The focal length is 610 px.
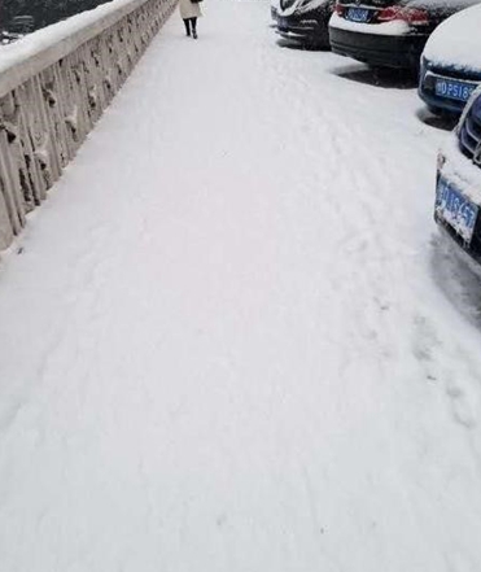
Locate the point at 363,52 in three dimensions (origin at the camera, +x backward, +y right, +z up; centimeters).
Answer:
(-683, 140, 265)

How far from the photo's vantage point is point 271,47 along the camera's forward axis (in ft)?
34.4

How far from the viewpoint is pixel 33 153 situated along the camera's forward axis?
404 cm

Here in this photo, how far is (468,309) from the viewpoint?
113 inches

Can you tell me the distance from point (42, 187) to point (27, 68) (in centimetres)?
79

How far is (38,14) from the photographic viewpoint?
744 inches

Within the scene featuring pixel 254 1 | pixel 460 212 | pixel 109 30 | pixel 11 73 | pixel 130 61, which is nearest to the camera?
pixel 460 212

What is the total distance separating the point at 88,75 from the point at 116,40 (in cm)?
205

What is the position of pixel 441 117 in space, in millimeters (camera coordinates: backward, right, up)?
(-5836, 1954, 1637)

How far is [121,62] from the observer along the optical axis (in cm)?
795

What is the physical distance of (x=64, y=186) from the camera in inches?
179

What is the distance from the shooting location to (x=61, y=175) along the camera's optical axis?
472 cm

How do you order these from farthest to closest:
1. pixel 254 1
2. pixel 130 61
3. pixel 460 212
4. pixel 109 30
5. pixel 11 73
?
pixel 254 1, pixel 130 61, pixel 109 30, pixel 11 73, pixel 460 212

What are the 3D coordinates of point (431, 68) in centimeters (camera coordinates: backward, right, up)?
(-512, 163, 186)

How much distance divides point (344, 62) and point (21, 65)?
612 centimetres

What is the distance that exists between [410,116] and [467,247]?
364cm

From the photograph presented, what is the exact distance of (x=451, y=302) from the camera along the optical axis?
9.62 feet

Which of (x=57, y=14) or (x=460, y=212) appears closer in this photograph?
(x=460, y=212)

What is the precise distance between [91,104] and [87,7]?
1640 centimetres

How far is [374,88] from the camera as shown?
23.4ft

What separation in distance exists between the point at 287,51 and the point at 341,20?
118 inches

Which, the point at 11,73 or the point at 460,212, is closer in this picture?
the point at 460,212

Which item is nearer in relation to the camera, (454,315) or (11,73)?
(454,315)
